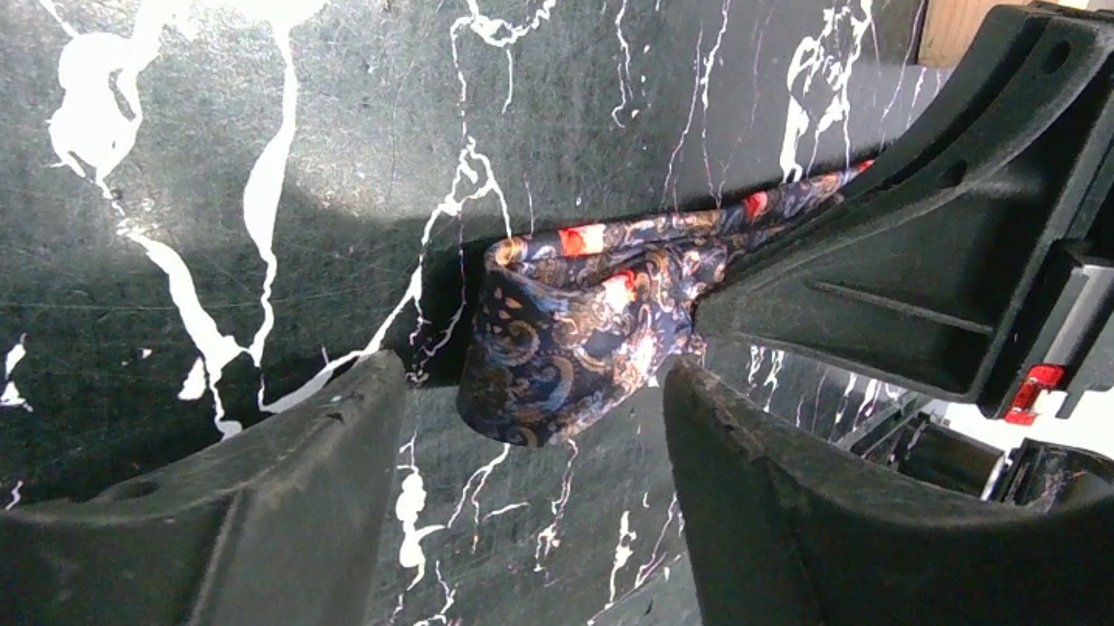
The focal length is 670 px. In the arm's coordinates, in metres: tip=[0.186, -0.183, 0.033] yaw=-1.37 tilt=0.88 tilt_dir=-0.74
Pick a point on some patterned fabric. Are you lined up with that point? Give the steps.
Patterned fabric: at (592, 289)
Going straight down, the gripper lands at: (530, 367)
Error right in the image ≈ 0.013 m
Error up in the image ≈ 0.017 m
Image right, in the arm's axes = (cos(yaw), sin(yaw)) = (cos(-1.37), sin(-1.37)) = (0.199, -0.980)
Image up, in the arm's axes = (-sin(yaw), cos(yaw)) = (0.980, 0.199)
Move = error right × image right + error up × image up = 0.013 × (0.199, -0.980) + 0.017 × (0.980, 0.199) = (0.019, -0.009) m
Target = tip + move = (0.186, -0.183) + (0.019, -0.009) = (0.205, -0.192) m
Length of the move = √(0.019² + (-0.009)²) = 0.021 m
Lined up (within 0.02 m)? 0.021 ≥ 0.02, so no
